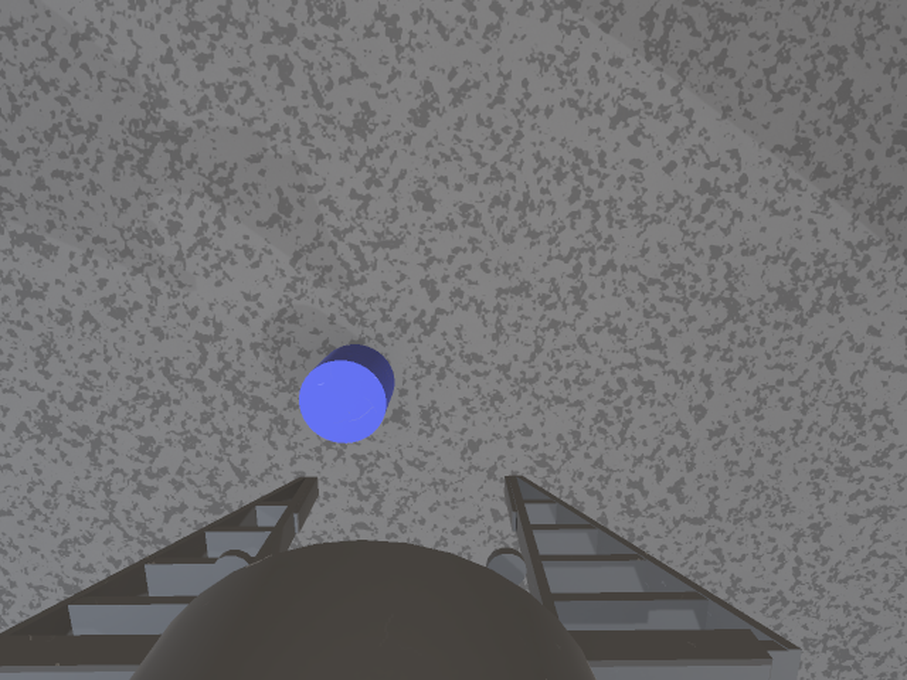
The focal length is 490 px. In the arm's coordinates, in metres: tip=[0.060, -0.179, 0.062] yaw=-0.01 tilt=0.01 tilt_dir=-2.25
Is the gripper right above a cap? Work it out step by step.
Cap: at (347, 394)
Spot straight below the gripper: (426, 396)
Gap right in the picture ~ -0.026 m
Gap up in the picture ~ 0.010 m
Picture right, in the arm's axes = (cos(yaw), sin(yaw)) = (cos(-0.01), sin(-0.01)) = (1.000, -0.010)
Picture up, in the arm's axes = (-sin(yaw), cos(yaw)) = (0.010, 1.000)
Move = gap right * picture right + gap up * picture up = -0.026 * (1.000, -0.010) + 0.010 * (0.010, 1.000) = (-0.026, 0.010) m
Goal = tip + move = (0.060, -0.179) + (-0.026, 0.010) = (0.034, -0.169) m
Distance to move = sqrt((-0.026)**2 + 0.010**2) = 0.028 m
Lined up (within 0.02 m)? 0.028 >= 0.02, so no
